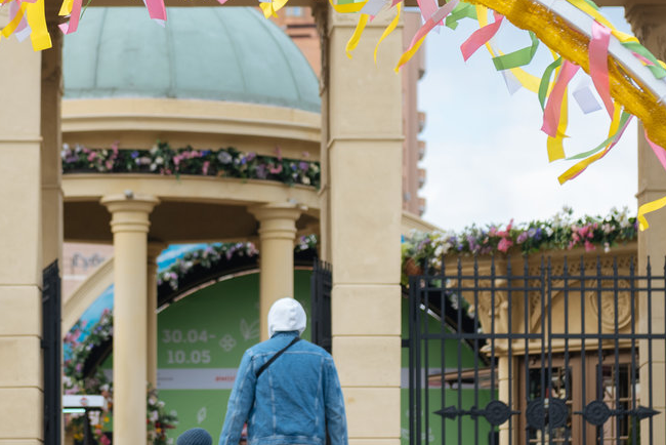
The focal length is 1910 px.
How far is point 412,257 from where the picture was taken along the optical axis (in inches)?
1068

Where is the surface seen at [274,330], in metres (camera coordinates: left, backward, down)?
(0.37, -11.92, 0.67)

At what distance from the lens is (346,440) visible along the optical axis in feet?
39.1

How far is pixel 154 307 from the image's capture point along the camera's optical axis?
25885mm

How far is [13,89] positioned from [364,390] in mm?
3618

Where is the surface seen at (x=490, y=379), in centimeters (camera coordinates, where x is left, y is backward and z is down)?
(-234, -2898, 234)

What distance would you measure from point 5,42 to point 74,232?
45.9ft

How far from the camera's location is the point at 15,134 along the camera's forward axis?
49.1ft

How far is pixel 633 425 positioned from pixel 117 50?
28.5 feet

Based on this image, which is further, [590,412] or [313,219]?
[313,219]

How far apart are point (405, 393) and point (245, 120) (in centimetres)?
1018

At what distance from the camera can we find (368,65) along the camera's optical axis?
1519cm

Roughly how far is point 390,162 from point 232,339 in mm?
16261

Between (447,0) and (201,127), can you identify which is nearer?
(447,0)

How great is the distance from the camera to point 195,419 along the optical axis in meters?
29.8

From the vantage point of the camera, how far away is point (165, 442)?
2774 centimetres

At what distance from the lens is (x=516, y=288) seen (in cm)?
1399

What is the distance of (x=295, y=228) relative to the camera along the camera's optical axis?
24983mm

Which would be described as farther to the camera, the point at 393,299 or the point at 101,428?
the point at 101,428

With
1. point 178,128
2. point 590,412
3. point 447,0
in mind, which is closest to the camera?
point 447,0

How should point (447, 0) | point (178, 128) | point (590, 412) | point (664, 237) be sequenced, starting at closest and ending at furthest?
point (447, 0) < point (590, 412) < point (664, 237) < point (178, 128)

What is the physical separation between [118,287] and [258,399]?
1170 cm

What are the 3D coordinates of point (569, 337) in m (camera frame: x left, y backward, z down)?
(-1.76, -14.48, 0.85)
